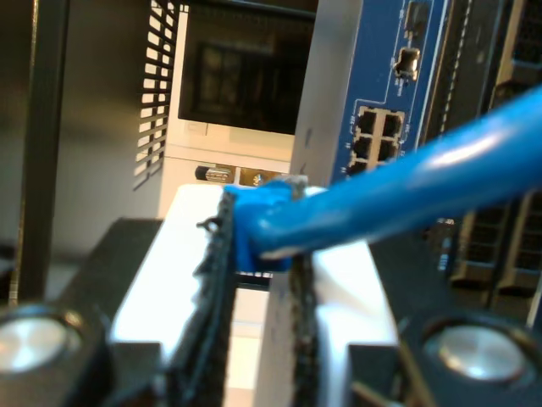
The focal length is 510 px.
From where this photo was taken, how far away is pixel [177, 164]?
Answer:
2482 millimeters from the camera.
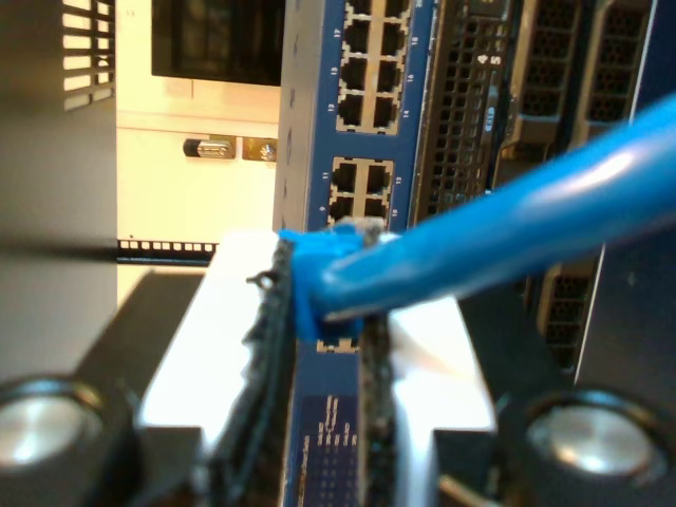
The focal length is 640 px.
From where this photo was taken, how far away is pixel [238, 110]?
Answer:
2377 millimeters from the camera.
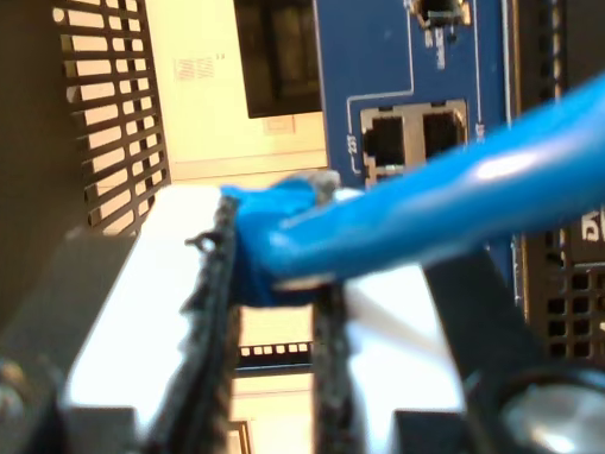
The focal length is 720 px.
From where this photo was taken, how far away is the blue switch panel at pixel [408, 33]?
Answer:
176 millimeters from the camera.
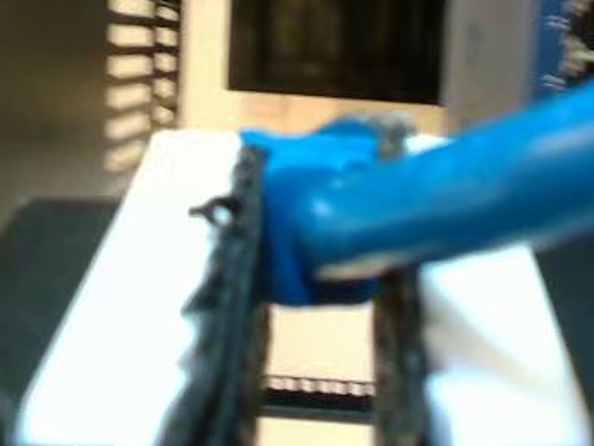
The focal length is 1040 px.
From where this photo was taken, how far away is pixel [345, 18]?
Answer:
2238 millimeters from the camera.
